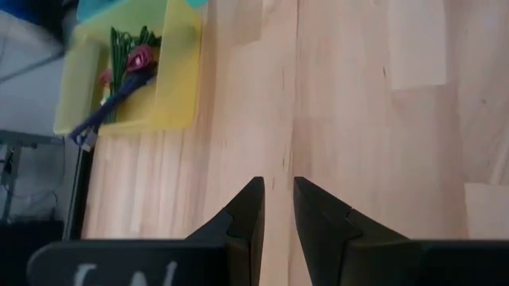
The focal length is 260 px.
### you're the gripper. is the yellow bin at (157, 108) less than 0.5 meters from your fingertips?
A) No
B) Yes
B)

